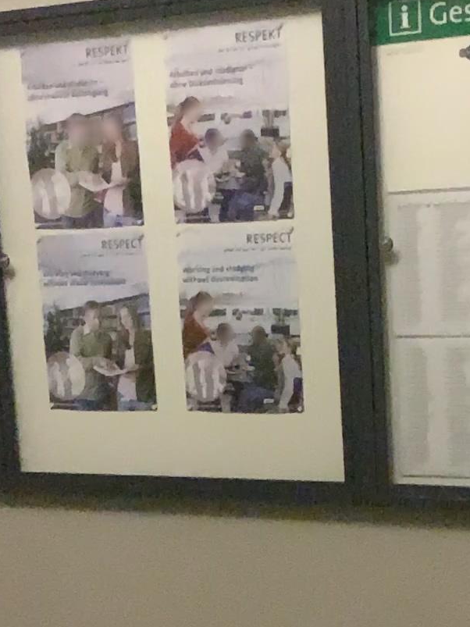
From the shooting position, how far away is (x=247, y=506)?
2844mm

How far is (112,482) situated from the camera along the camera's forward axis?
9.82 ft

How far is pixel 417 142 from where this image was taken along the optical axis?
2.58 meters

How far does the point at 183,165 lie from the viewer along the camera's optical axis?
2.84 meters

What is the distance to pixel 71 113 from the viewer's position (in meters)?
2.94

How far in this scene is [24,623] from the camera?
3.17 metres

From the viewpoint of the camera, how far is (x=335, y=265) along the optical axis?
8.61ft

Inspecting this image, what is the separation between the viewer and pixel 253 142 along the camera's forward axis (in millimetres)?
2751

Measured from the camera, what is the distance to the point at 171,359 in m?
2.90

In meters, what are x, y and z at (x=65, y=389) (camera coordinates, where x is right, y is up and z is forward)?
(-0.40, -0.18, 3.02)
